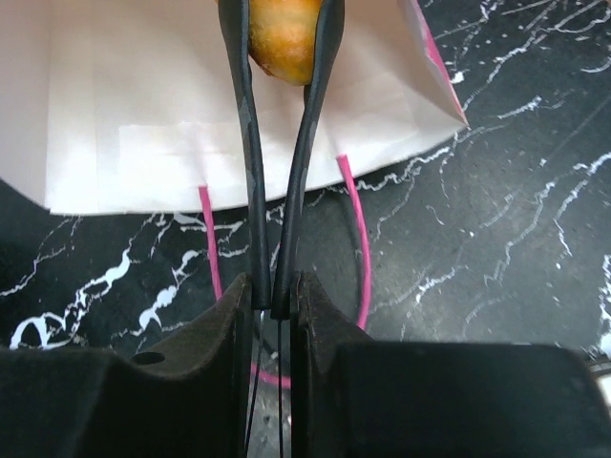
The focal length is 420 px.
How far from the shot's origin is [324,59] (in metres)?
0.145

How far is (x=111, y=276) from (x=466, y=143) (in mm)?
220

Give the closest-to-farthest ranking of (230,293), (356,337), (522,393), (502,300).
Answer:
(522,393)
(356,337)
(230,293)
(502,300)

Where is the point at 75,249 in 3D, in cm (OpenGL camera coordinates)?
(-13.8, -1.2, -24.4)

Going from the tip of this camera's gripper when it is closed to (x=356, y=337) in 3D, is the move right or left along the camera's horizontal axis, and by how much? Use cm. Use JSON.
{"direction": "right", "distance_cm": 2.2}

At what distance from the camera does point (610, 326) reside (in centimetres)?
21.5

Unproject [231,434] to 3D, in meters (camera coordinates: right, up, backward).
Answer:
(-0.013, -0.036, -0.071)

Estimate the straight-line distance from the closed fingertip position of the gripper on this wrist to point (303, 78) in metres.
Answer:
0.076

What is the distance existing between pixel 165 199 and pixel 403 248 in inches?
5.35

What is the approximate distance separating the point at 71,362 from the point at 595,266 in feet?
0.840

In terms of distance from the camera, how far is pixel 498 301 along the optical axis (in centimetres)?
22.1

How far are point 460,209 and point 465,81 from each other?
0.258 feet

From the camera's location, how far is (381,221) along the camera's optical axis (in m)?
0.234

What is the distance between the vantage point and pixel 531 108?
241 mm

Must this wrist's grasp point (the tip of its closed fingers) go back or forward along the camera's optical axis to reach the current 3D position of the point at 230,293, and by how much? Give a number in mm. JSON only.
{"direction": "back", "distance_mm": 33}

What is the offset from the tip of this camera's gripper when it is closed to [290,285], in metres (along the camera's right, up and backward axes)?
(0.007, 0.001, 0.022)

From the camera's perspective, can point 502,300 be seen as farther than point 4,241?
No

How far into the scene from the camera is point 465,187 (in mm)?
235

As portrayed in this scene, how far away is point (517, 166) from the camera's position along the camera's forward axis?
235mm

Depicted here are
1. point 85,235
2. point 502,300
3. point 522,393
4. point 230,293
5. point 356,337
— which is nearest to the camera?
point 522,393

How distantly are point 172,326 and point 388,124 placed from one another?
0.538ft

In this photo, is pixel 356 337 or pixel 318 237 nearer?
pixel 356 337

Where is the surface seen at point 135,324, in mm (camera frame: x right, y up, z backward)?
(-97, -55, -232)

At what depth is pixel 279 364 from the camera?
21.0 centimetres

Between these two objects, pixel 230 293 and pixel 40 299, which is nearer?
pixel 230 293

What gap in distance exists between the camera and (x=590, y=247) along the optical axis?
0.733ft

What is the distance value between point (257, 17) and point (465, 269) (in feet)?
0.534
